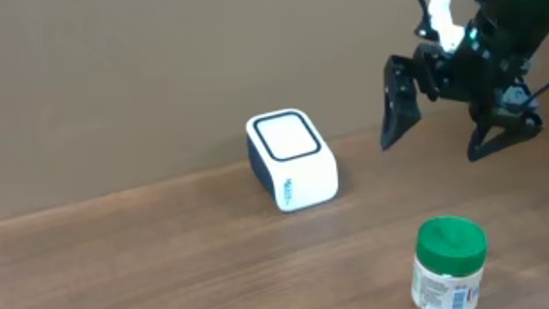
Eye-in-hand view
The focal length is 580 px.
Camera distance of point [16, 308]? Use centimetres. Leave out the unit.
60.7
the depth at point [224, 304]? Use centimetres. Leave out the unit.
59.7
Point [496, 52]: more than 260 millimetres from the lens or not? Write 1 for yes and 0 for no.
1
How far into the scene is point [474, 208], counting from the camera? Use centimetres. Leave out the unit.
72.1
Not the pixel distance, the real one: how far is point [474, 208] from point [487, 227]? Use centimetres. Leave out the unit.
4.1
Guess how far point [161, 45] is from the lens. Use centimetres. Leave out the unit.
74.0
